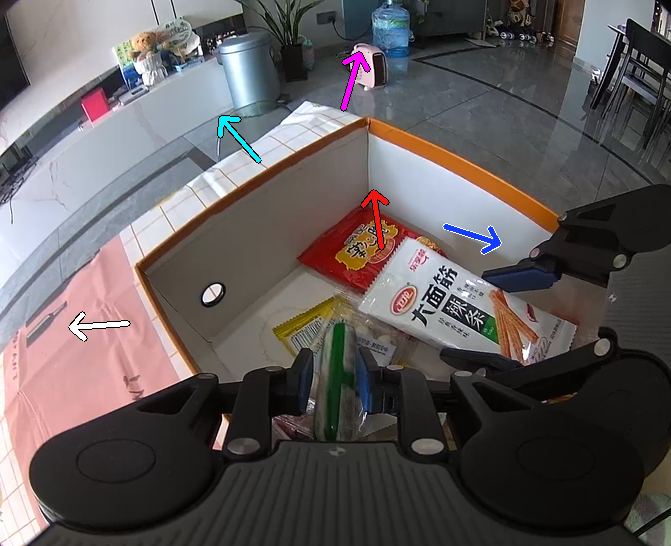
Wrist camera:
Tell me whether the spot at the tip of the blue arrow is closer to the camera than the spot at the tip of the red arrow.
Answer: Yes.
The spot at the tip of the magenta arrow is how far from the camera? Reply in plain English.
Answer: 128.7 centimeters or so.
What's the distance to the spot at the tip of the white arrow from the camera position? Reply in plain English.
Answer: Around 26.5 centimeters.
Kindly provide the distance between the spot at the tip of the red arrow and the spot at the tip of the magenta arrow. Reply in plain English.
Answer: 144.3 centimeters or so.
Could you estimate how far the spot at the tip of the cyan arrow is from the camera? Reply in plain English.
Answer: The camera is 136.7 centimeters from the spot at the tip of the cyan arrow.
